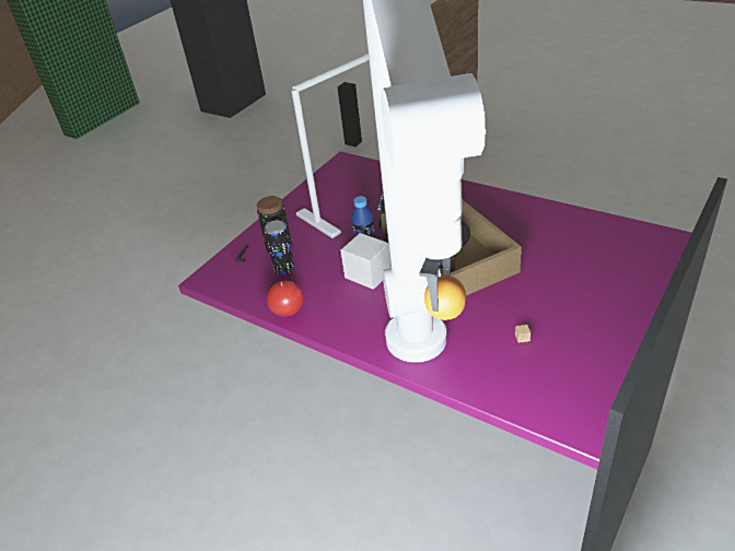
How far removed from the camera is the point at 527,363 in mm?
1358

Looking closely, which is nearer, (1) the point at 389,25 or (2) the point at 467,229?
(1) the point at 389,25

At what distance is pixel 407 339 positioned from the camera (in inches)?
54.58

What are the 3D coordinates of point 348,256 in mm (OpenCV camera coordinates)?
(-45, -45, 1563)

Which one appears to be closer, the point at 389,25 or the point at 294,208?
the point at 389,25

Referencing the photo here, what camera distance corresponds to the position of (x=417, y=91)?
2.515ft

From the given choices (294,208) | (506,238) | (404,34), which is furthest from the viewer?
(294,208)

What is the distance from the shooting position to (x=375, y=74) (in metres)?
1.081

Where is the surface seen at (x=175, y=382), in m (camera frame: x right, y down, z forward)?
(-0.741, 0.412, 2.541)

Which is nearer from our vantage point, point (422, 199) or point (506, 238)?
point (422, 199)

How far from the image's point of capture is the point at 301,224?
1.814 meters

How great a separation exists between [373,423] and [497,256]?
1.007 metres

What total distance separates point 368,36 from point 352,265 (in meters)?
0.626

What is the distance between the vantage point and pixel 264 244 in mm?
1761

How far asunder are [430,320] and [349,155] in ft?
2.853

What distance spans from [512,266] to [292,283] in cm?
50.6

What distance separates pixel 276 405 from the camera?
2.409 m

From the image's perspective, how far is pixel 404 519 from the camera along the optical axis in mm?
2020

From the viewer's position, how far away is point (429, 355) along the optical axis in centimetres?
137.8

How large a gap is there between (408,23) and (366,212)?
815mm

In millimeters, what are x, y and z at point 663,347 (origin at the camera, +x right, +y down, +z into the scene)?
(590, 143, 1360)

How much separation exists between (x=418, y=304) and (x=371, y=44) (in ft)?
1.631

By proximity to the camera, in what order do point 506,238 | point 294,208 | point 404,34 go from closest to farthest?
point 404,34 → point 506,238 → point 294,208
